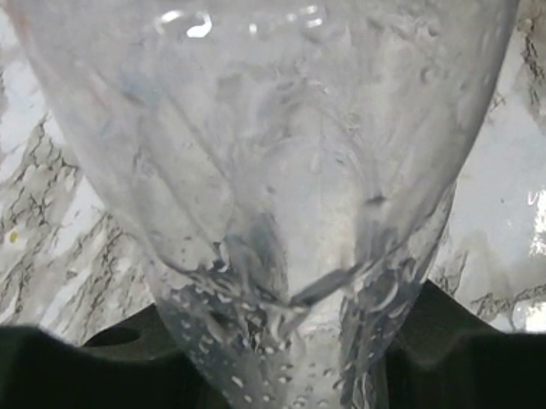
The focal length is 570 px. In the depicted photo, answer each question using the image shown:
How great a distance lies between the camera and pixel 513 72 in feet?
1.222

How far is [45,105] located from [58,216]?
91mm

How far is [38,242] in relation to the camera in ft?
1.215

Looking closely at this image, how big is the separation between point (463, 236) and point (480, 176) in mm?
43

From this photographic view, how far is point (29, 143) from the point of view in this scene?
15.89 inches

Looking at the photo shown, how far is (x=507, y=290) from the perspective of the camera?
12.32 inches

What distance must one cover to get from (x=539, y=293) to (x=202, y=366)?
0.289 metres

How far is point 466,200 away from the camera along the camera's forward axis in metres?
0.339

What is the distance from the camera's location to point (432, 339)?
2.86 inches

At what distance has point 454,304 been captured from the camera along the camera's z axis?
3.47 inches

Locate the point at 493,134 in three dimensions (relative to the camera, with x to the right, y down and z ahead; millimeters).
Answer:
(145, -46, 355)

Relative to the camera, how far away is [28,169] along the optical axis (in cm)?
39.5

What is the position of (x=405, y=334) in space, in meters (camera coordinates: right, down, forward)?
(0.018, 0.017, 0.076)

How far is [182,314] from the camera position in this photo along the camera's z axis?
8.5 centimetres

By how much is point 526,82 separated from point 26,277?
0.346 m

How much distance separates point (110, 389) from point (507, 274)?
307mm

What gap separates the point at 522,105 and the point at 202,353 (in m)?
0.349

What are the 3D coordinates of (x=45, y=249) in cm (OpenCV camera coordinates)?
(-13.8, 2.7, 36.7)
